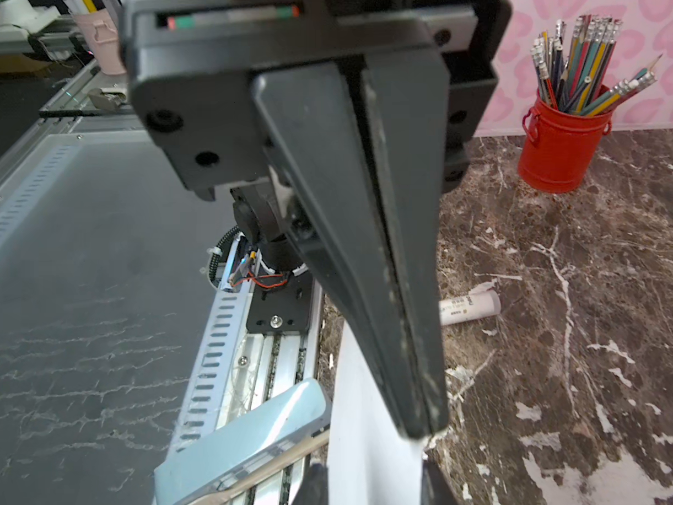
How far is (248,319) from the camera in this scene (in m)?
0.428

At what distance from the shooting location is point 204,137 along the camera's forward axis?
9.7 cm

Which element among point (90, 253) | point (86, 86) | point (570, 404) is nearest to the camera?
point (570, 404)

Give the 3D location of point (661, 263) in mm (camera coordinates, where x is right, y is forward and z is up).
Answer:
(391, 410, -13)

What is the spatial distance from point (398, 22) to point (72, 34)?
1161mm

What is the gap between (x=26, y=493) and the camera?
0.362 meters

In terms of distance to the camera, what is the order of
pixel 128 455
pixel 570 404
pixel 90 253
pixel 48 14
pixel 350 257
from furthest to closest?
pixel 48 14 > pixel 90 253 > pixel 128 455 > pixel 570 404 > pixel 350 257

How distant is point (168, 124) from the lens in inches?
3.62

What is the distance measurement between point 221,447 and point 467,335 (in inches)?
10.00

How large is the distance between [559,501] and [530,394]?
0.082 m

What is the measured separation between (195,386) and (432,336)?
37.6 cm

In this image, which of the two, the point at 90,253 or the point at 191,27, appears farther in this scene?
the point at 90,253

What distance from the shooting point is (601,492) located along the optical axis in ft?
0.970

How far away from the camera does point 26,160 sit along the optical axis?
0.680 m

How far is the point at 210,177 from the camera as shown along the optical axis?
4.53 inches

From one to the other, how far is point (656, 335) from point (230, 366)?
45.0cm

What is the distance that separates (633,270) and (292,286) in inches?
15.95

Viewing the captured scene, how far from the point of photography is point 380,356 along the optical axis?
0.078 meters

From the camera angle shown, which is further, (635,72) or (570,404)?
(635,72)

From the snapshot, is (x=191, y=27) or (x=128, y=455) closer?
(x=191, y=27)

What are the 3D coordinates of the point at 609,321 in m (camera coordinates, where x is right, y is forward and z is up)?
(0.297, 0.379, -0.070)

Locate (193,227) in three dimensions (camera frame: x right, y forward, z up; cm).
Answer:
(-19.6, 53.7, 3.4)

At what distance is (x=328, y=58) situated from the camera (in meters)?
0.082
